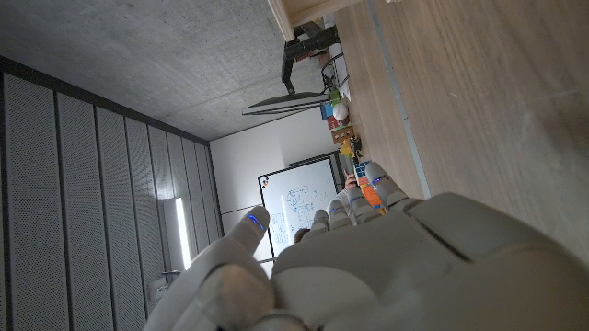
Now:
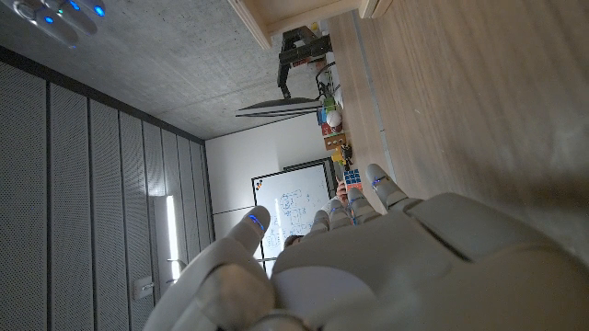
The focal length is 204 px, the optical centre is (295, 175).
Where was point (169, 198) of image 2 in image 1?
[178, 199]
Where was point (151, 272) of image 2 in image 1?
[164, 273]
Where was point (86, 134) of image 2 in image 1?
[94, 141]
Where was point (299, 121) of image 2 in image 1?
[304, 117]
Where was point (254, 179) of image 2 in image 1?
[260, 177]
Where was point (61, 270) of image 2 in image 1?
[79, 275]
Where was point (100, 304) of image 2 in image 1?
[118, 307]
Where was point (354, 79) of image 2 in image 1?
[369, 68]
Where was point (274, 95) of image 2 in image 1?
[277, 91]
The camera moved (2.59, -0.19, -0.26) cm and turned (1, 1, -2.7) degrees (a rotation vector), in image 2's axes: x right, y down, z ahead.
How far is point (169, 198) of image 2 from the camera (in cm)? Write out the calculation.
Match in image 1: (178, 199)
Lens distortion: small
Without the rotation = (178, 199) rotated by (-1, -1, 2.7) degrees = (172, 197)
Shift in x = 172 - 169 = 3 px, too small to triangulate
Depth by eye ~ 178.9 cm
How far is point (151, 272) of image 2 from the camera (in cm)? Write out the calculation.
Match in image 1: (164, 273)
Lens distortion: small, but non-square pixels can throw off triangulation
Depth by eye ~ 162.2 cm
